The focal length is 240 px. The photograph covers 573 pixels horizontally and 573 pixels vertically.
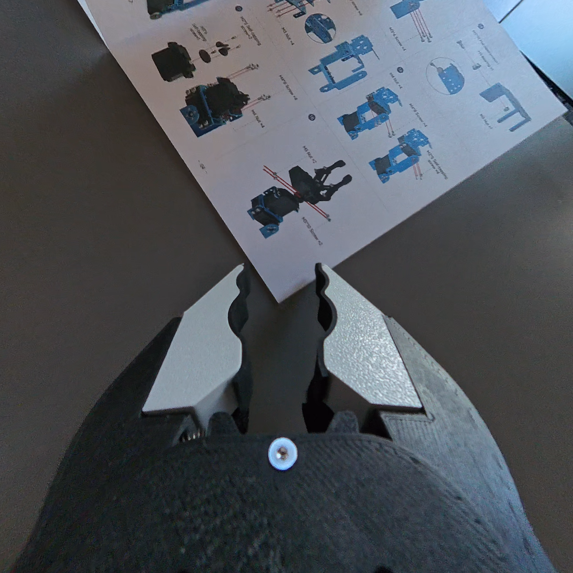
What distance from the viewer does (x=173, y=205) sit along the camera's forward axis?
0.154 metres

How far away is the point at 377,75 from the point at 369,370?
22.0 centimetres

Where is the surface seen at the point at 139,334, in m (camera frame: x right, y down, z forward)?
(-0.087, 0.028, 0.142)

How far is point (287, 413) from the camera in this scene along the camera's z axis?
145 mm

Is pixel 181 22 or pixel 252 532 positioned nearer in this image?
pixel 252 532

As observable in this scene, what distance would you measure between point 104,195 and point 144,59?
0.329 ft

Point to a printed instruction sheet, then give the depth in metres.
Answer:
[310,124], 0.171 metres

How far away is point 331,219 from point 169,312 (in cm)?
12.0

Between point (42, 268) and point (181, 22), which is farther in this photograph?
point (181, 22)

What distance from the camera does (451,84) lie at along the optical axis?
0.619ft

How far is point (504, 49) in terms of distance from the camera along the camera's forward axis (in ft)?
0.652

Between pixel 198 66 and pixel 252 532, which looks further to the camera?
pixel 198 66

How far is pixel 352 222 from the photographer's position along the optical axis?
166mm

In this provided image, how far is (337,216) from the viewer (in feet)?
0.542

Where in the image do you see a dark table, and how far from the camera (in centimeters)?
(93, 186), 15.0 centimeters

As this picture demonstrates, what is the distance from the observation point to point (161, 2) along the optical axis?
16.9 centimetres

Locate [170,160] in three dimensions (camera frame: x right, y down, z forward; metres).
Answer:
(-0.076, -0.083, 0.157)

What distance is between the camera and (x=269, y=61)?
17.4cm

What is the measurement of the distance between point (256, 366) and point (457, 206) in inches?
7.15
